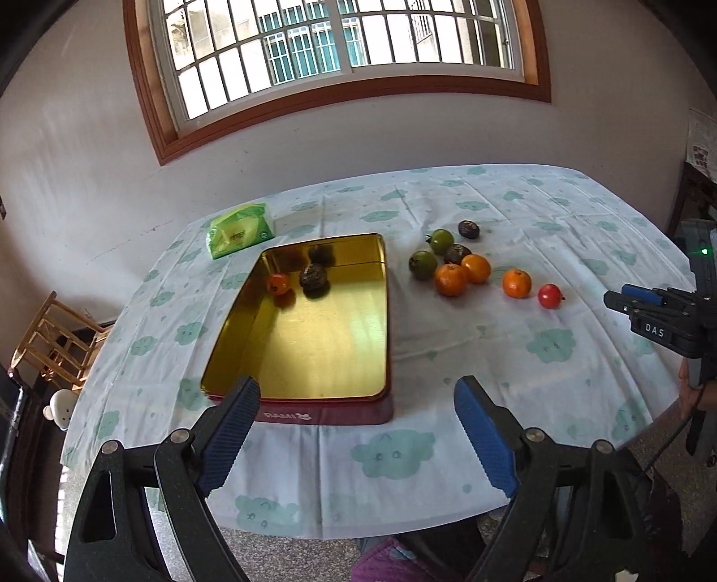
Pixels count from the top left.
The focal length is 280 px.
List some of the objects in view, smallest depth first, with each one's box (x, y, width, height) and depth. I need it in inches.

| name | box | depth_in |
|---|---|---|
| red tomato | [537, 284, 27, 25] | 10.4 |
| gold metal tray | [201, 234, 188, 166] | 11.7 |
| green tomato | [409, 250, 28, 31] | 13.2 |
| dark brown dried fruit | [444, 244, 28, 21] | 13.6 |
| red tomato | [267, 273, 23, 23] | 14.1 |
| dark brown dried fruit | [299, 263, 29, 28] | 14.2 |
| green tomato | [428, 229, 26, 26] | 14.5 |
| dark brown dried fruit | [458, 220, 22, 20] | 15.6 |
| green tissue pack | [207, 203, 67, 56] | 19.1 |

